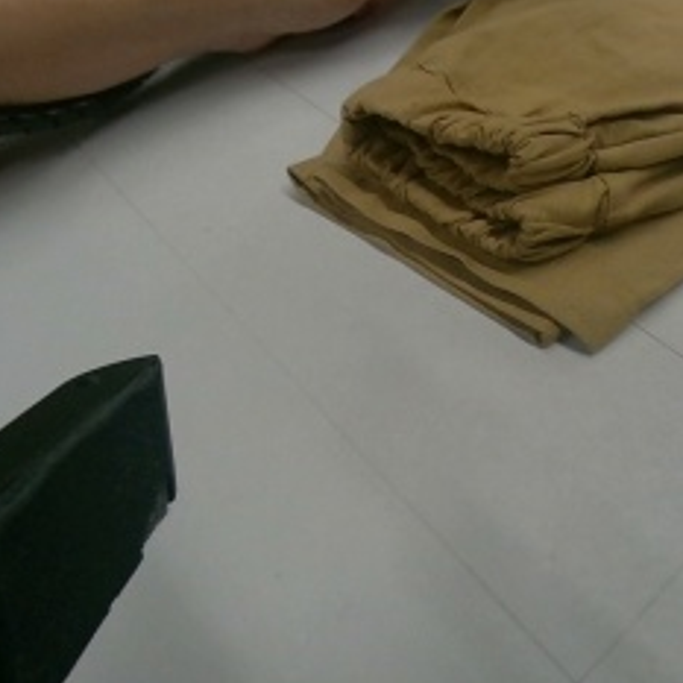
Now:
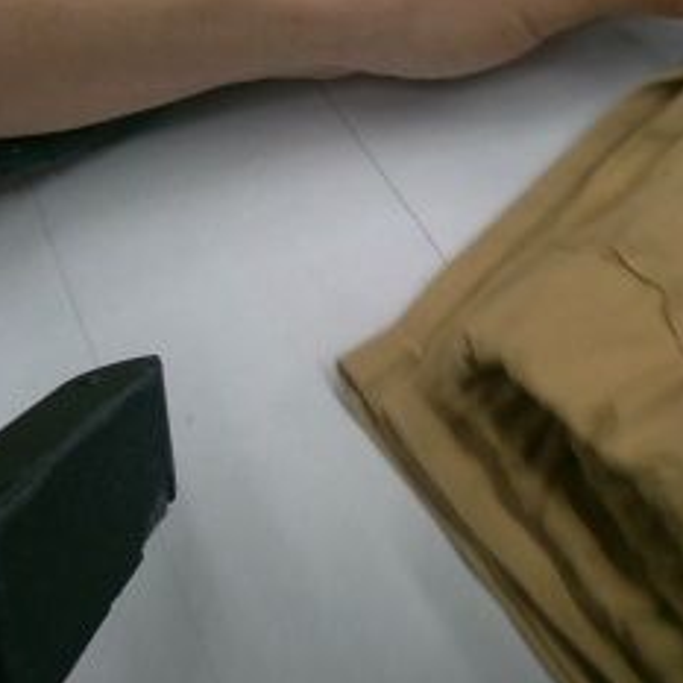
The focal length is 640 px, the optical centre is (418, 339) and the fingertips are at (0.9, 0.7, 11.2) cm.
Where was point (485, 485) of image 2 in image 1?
[379, 202]
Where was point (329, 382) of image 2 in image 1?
[286, 192]
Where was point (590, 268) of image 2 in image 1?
[405, 72]
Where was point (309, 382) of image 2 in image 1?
[273, 197]
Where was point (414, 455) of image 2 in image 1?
[339, 196]
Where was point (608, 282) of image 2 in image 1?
[414, 76]
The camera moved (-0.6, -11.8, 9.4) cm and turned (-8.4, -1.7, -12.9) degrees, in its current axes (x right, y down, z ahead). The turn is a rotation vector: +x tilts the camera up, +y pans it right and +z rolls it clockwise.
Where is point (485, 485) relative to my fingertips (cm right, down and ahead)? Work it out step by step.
Match in image 1: (379, 202)
Lens distortion: small
Without the rotation = (379, 202) rotated by (8.4, 1.7, 12.9) degrees = (440, 97)
Parallax in y = 97 - 485 = -388 px
Pixels from centre = 97 - 339 = -242 px
Depth = (focal length × move down - pixels from centre × move ahead) / parallax = (640 × (-11.8) - (-242) × 9.4) / (-388) = (-7552 - (-2274.8)) / (-388) = -5277.2 / (-388) = 13.6 cm
Right of the camera = (x - centre x) × depth / focal length = (485 - 418) × 13.6 / 640 = 1.4 cm
Down from the camera = (y - centre y) × depth / focal length = (485 - 339) × 13.6 / 640 = 3.1 cm
From the fingertips = (right, down, depth) - fingertips = (1.4, 3.1, 13.6) - (0.9, 0.7, 11.2) = (0.5, 2.4, 2.4) cm
Would the fingertips close on that exact spot? no
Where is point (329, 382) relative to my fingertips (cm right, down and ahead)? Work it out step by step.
Match in image 1: (286, 192)
Lens distortion: small
Without the rotation = (286, 192) rotated by (8.4, 1.7, 12.9) degrees = (348, 65)
Parallax in y = 65 - 382 = -317 px
Pixels from centre = 65 - 339 = -274 px
Depth = (focal length × move down - pixels from centre × move ahead) / parallax = (640 × (-11.8) - (-274) × 9.4) / (-317) = (-7552 - (-2575.6)) / (-317) = -4976.4 / (-317) = 15.7 cm
Right of the camera = (x - centre x) × depth / focal length = (329 - 418) × 15.7 / 640 = -2.2 cm
Down from the camera = (y - centre y) × depth / focal length = (382 - 339) × 15.7 / 640 = 1.1 cm
From the fingertips = (right, down, depth) - fingertips = (-2.2, 1.1, 15.7) - (0.9, 0.7, 11.2) = (-3.1, 0.4, 4.5) cm
Would the fingertips close on that exact spot? no
